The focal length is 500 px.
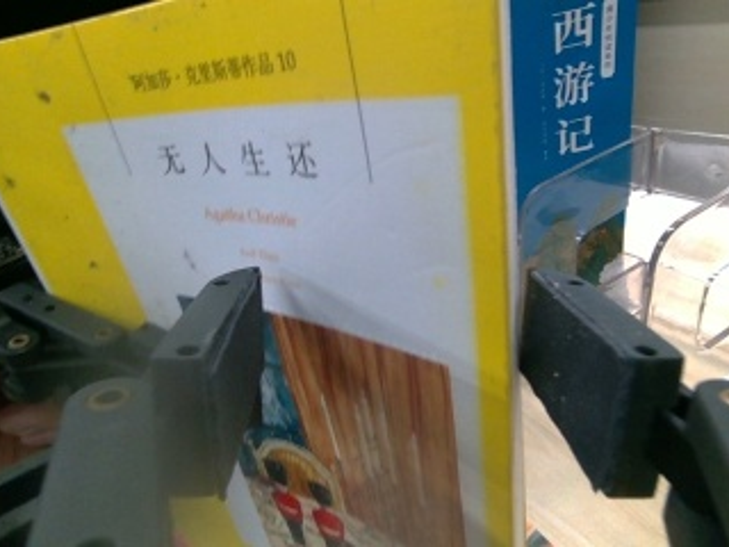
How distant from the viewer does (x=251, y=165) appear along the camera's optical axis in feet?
0.36

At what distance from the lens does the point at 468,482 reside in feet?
0.35

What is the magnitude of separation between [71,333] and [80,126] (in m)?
0.07

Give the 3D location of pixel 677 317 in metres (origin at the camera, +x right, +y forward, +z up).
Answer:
(0.234, 0.377, -0.033)

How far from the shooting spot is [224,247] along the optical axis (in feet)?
0.36

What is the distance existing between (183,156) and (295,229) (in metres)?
0.04

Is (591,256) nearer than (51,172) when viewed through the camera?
No

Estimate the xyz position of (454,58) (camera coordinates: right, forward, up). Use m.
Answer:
(0.015, 0.084, 0.037)

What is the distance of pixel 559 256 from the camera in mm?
359

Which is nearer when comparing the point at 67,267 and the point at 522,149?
the point at 67,267

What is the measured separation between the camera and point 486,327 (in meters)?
0.09

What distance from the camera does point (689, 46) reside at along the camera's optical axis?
1304 mm

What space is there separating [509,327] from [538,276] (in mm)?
20

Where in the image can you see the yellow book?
(322, 172)

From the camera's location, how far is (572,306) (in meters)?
0.09

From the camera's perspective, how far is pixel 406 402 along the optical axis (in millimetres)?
111

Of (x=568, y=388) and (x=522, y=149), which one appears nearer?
(x=568, y=388)

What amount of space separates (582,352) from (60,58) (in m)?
0.12
